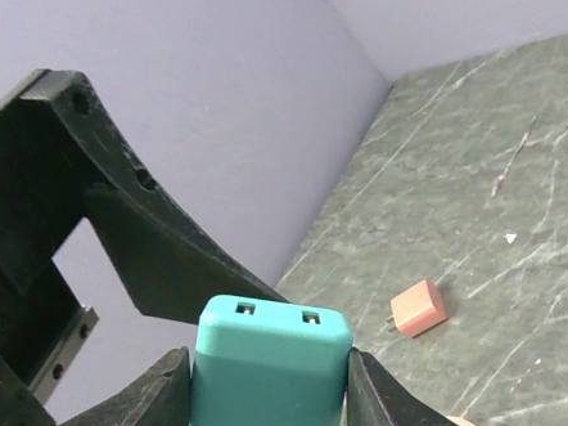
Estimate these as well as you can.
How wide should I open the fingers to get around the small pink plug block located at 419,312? 48 millimeters
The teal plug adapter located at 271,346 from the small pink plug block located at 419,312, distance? 397 millimeters
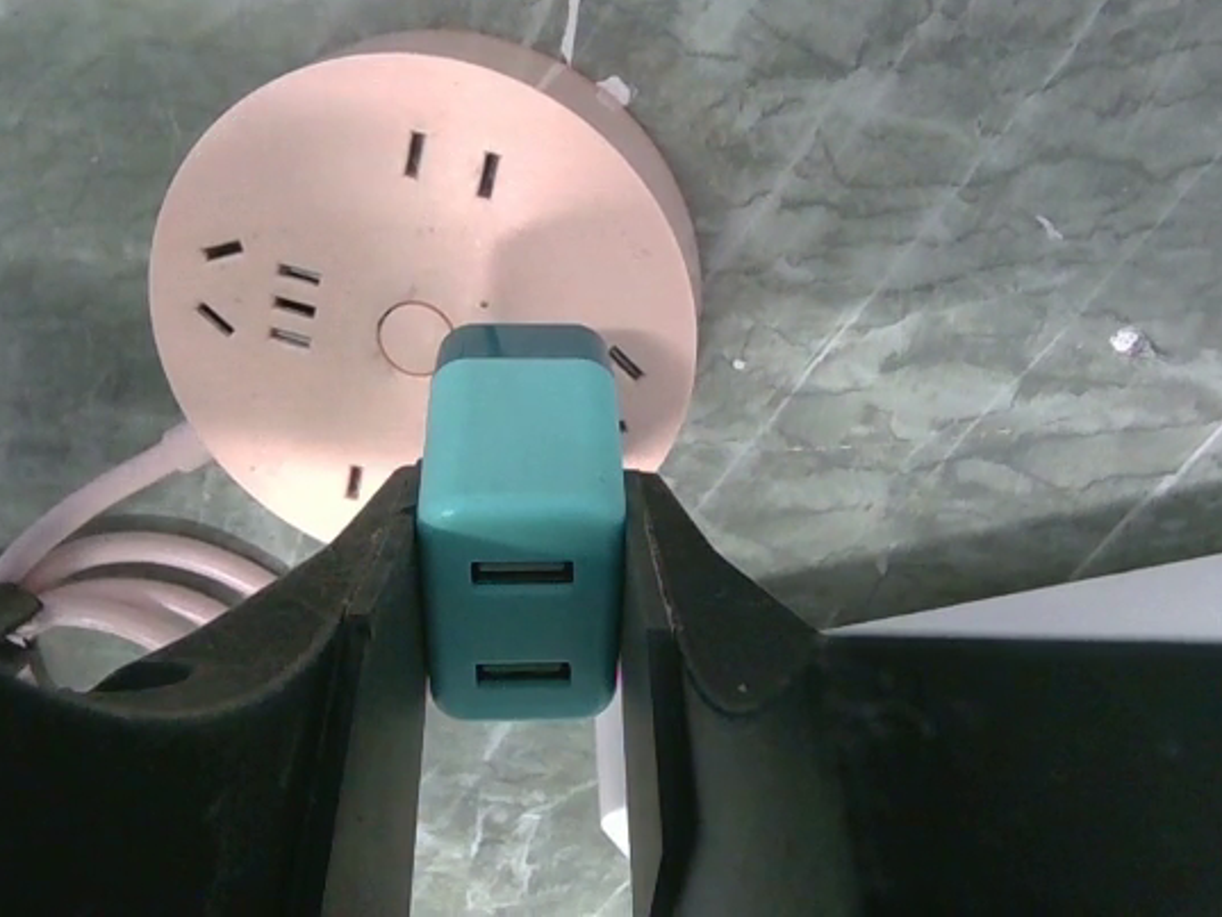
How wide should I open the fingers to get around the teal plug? 24 millimeters
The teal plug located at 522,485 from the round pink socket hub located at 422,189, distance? 66 millimeters
